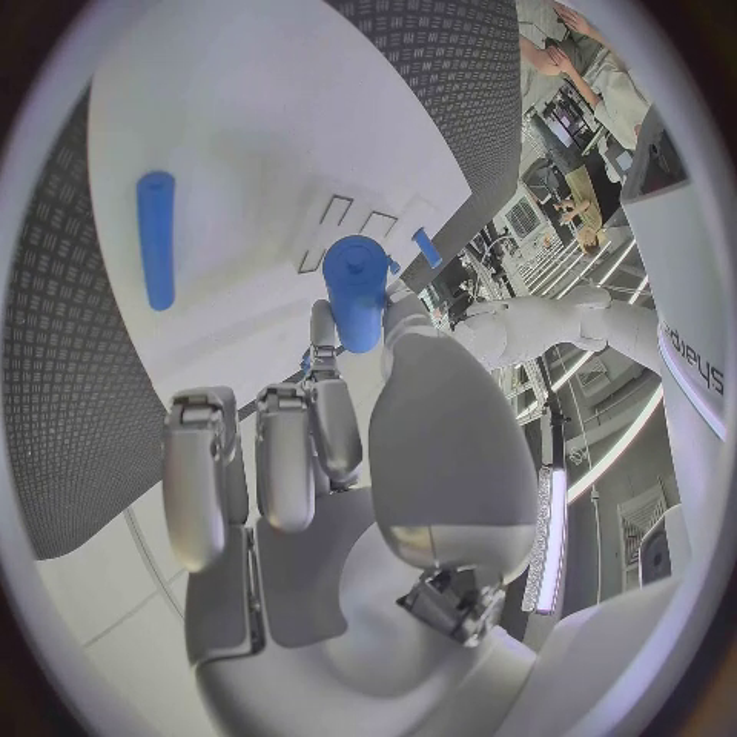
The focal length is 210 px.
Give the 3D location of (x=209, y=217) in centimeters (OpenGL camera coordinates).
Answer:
(-7.0, 5.6, -7.1)

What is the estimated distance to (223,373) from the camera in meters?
0.20

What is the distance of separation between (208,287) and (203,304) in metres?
0.01

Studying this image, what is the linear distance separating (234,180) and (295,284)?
0.342 ft

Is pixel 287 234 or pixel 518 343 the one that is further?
pixel 518 343

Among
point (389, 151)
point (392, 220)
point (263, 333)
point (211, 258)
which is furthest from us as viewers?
point (263, 333)

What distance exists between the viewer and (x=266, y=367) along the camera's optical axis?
27.7 cm

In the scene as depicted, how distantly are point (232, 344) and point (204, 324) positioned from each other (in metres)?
0.05

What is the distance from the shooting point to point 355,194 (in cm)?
12.6

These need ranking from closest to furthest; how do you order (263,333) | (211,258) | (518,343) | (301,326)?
(211,258)
(263,333)
(301,326)
(518,343)

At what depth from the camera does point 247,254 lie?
4.20 inches

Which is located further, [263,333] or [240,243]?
[263,333]

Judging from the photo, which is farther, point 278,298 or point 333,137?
point 278,298

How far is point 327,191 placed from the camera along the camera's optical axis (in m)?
0.11

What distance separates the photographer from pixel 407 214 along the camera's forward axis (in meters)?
0.19

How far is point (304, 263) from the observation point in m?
0.14

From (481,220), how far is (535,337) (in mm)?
275

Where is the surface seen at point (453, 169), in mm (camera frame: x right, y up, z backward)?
(100, 172, -172)

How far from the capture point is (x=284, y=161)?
0.08 m

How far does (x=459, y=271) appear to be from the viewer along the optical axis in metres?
1.60

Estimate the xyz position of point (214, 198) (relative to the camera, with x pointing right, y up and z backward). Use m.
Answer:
(-0.065, 0.060, -0.066)

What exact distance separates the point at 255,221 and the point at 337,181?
0.174 feet

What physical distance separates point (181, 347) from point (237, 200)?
98 mm
